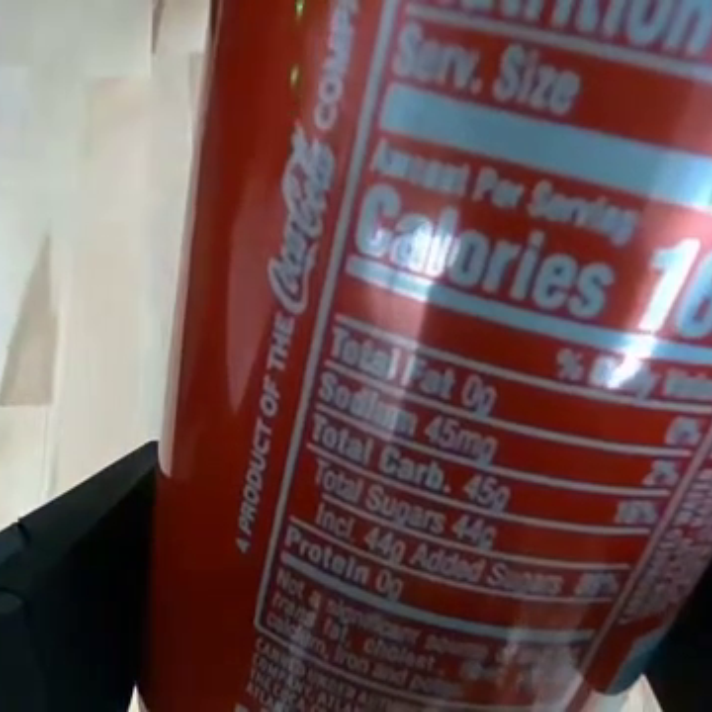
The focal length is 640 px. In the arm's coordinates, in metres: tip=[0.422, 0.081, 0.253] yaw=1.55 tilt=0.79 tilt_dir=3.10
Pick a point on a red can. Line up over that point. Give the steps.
Red can: pixel (517, 337)
Spot straight below the gripper: (393, 464)
Gap right in the picture ≈ 0.003 m
Gap up in the picture ≈ -0.006 m, ignoring height (the point only appears above the landing spot because of the viewpoint)
Picture right, in the arm's axes = (cos(yaw), sin(yaw)) = (cos(1.55), sin(1.55)) = (0.021, 1.000)
Picture up, in the arm's axes = (-sin(yaw), cos(yaw)) = (-1.000, 0.021)
Move = gap right × picture right + gap up × picture up = 0.003 × (0.021, 1.000) + (-0.006) × (-1.000, 0.021) = (0.006, 0.003) m
New position = tip + move = (0.422, 0.081) + (0.006, 0.003) = (0.428, 0.084) m
Length of the move = √(0.006² + 0.003²) = 0.007 m
Lined up already (within 0.02 m)? 0.007 < 0.02, so yes
